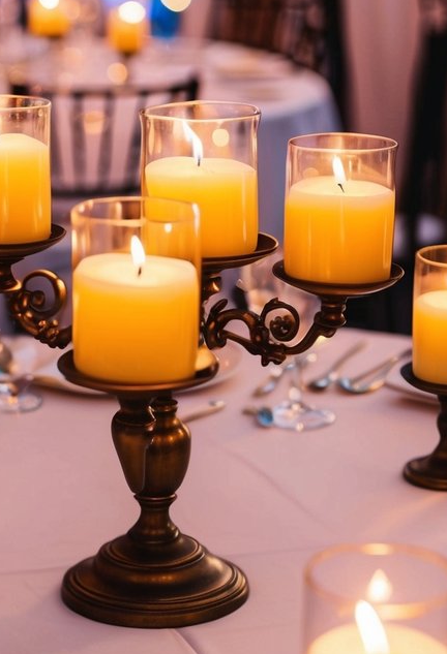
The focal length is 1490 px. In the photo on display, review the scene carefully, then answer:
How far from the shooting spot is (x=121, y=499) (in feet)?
4.83

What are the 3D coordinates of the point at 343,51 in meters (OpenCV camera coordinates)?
(0.45, -1.04, 5.61)

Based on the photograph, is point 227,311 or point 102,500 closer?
point 227,311

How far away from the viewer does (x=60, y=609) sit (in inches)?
49.3

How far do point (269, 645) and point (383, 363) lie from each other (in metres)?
0.72

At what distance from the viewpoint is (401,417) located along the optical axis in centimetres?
171

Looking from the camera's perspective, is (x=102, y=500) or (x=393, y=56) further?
(x=393, y=56)

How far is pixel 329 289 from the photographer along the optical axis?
1228 millimetres

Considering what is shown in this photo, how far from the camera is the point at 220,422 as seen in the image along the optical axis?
1.69m

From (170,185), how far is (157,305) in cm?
23

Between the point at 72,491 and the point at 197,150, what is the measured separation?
1.35ft

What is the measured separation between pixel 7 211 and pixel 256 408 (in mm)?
554

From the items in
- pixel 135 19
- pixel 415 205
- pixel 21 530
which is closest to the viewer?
pixel 21 530

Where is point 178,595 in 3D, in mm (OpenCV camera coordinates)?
(-38, 225, 1241)

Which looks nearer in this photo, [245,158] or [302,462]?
[245,158]

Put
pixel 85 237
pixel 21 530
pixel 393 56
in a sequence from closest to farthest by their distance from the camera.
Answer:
pixel 85 237 < pixel 21 530 < pixel 393 56

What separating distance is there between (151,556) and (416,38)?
6.29 metres

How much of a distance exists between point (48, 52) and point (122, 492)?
3.34 metres

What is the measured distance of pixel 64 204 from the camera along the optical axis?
354cm

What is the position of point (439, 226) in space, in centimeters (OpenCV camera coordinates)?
(57, -27, 395)

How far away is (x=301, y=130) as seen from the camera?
3794mm

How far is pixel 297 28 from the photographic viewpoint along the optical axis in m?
6.92

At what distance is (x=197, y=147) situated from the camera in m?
1.26
